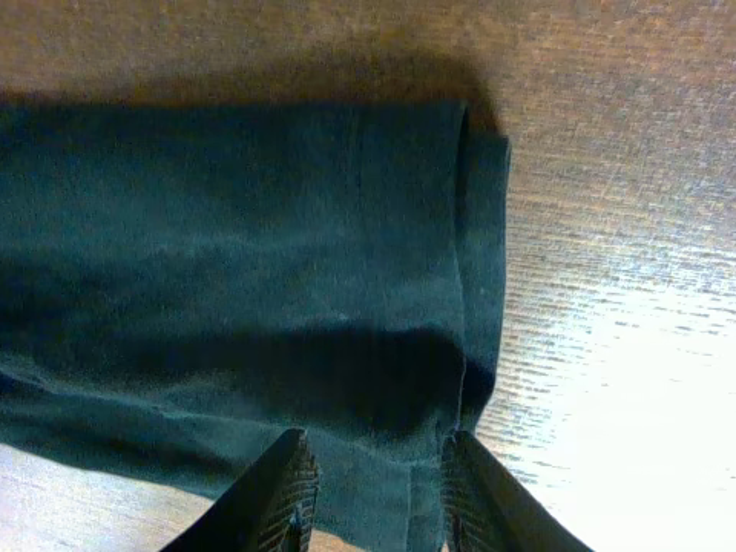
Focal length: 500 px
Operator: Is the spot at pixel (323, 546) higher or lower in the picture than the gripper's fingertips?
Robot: lower
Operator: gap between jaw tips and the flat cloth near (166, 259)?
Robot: 0.086 m
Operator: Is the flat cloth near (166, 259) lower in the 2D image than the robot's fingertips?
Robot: no
